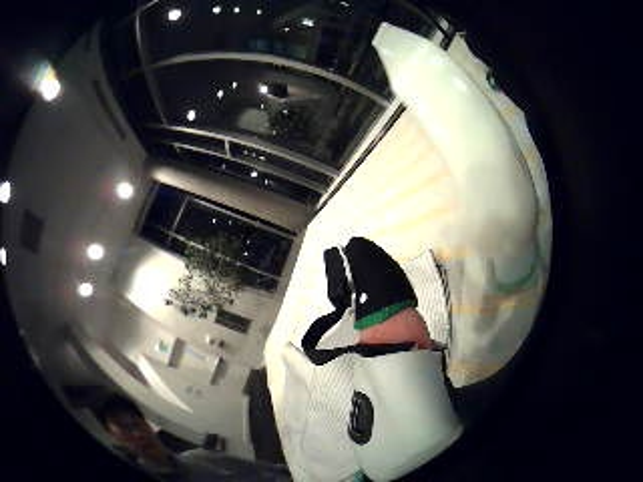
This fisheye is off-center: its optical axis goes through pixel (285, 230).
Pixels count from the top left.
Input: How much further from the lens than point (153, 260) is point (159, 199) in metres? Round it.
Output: ~0.7 m
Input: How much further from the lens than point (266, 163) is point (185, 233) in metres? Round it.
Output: ~0.8 m
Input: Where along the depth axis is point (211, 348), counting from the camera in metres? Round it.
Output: ~2.3 m
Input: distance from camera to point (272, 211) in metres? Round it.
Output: ~2.6 m
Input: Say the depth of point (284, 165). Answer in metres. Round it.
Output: ~2.4 m
